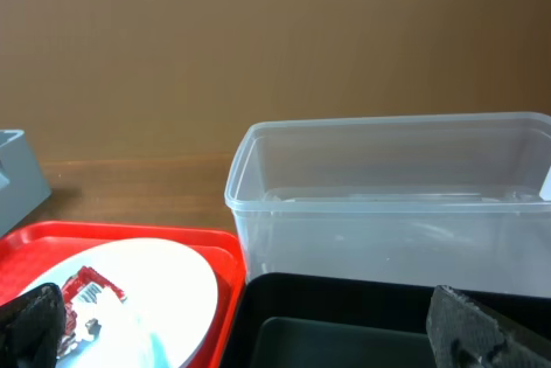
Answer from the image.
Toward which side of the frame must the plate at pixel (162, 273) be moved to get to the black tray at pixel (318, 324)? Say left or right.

right

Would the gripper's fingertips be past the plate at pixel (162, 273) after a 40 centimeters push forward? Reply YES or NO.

YES

